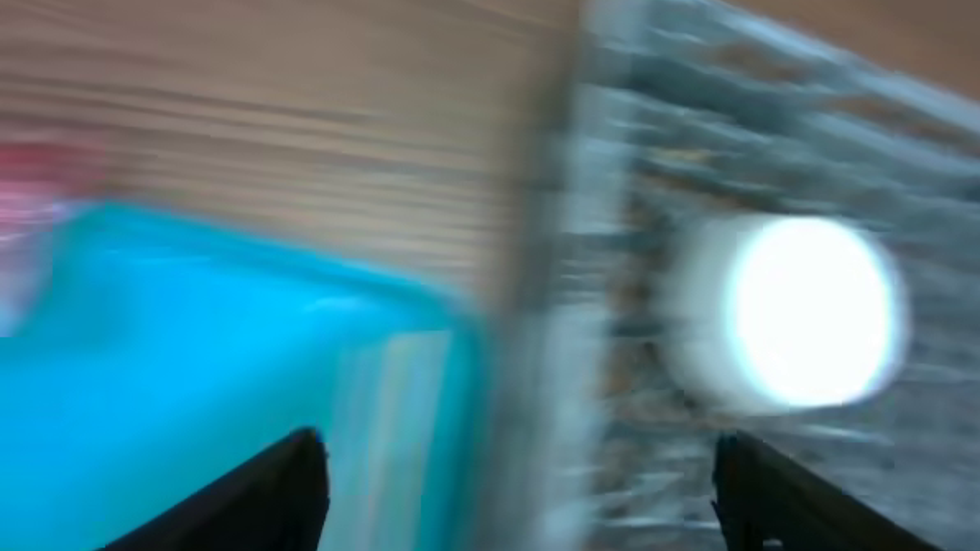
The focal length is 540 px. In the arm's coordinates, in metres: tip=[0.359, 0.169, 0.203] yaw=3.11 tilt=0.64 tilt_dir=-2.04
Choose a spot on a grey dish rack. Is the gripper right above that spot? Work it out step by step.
Grey dish rack: at (735, 117)
Going straight down, the gripper lands at: (408, 379)
Gap right in the image: about 0.201 m
Gap up in the image: about 0.166 m
Image right, in the arm's axes = (cos(yaw), sin(yaw)) = (cos(3.11), sin(3.11)) = (-1.000, 0.032)
Image up, in the arm's axes = (-sin(yaw), cos(yaw)) = (-0.032, -1.000)
Move = gap right * image right + gap up * image up = 0.201 * (-1.000, 0.032) + 0.166 * (-0.032, -1.000) = (-0.206, -0.160) m
Goal = tip + move = (0.359, 0.169) + (-0.206, -0.160) = (0.153, 0.009) m
Length of the move = sqrt((-0.206)^2 + (-0.160)^2) = 0.261 m
Lined up (within 0.02 m)? 0.261 >= 0.02, so no
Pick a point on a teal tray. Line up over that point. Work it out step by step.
Teal tray: at (209, 339)
Going straight down, the gripper lands at: (408, 379)
Gap right in the image: about -0.100 m
Gap up in the image: about 0.020 m
Image right, in the arm's axes = (cos(yaw), sin(yaw)) = (cos(3.11), sin(3.11)) = (-1.000, 0.032)
Image up, in the arm's axes = (-sin(yaw), cos(yaw)) = (-0.032, -1.000)
Move = gap right * image right + gap up * image up = -0.100 * (-1.000, 0.032) + 0.020 * (-0.032, -1.000) = (0.099, -0.023) m
Goal = tip + move = (0.359, 0.169) + (0.099, -0.023) = (0.458, 0.146) m
Length of the move = sqrt(0.099^2 + (-0.023)^2) = 0.102 m
Lined up before the move (within 0.02 m)? 0.102 >= 0.02, so no
